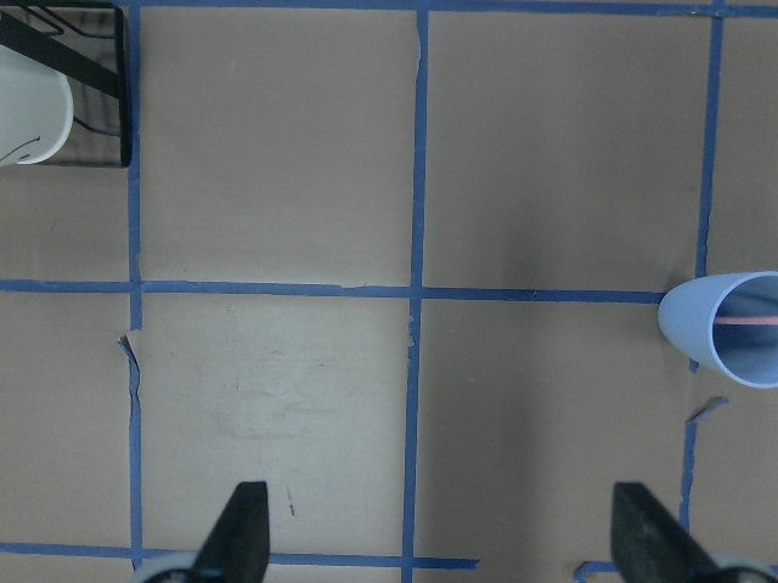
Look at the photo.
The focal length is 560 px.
Prompt: How far in front of the end effector tip, along its axis, is the cup? Roughly is fine.
Response: 317 millimetres or so.

Prompt: how much to nudge the hand left or right for the cup
Roughly is fine.
Response: That's 267 millimetres right.

